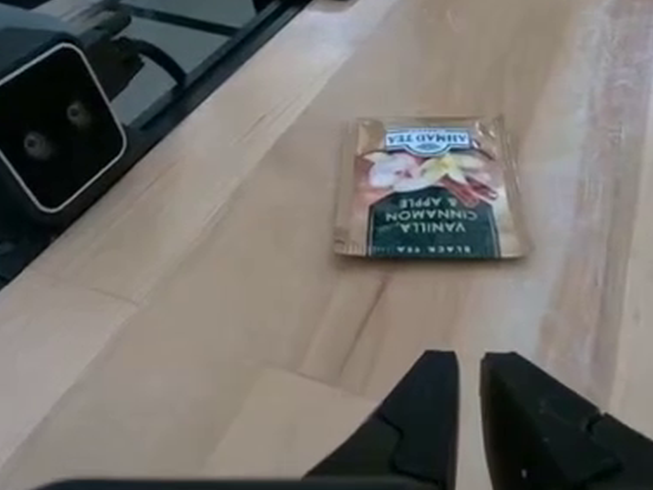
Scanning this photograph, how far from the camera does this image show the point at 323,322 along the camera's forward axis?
17.1cm

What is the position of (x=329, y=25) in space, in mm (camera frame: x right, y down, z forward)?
(3, -113, 300)

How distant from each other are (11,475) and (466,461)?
0.112 meters

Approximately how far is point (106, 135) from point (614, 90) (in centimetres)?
20.9

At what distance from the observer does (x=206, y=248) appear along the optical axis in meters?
0.197

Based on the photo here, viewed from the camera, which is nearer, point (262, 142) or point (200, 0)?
point (262, 142)

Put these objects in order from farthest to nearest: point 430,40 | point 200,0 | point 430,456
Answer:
point 200,0, point 430,40, point 430,456

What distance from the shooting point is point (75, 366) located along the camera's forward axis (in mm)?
171

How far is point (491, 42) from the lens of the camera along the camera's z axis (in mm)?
278

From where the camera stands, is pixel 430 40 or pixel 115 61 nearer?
pixel 115 61

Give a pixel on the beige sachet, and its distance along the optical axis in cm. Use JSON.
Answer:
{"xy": [430, 189], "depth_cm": 20.1}

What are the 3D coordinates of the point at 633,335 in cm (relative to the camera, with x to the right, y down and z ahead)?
(9.0, 2.7, 15.5)

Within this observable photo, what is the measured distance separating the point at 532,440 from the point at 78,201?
0.597 feet

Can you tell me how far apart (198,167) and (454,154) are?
9.8cm

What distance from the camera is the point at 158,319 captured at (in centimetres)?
17.9

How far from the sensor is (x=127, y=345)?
173mm

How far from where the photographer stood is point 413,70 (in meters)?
0.265

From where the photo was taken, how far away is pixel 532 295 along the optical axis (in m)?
0.169
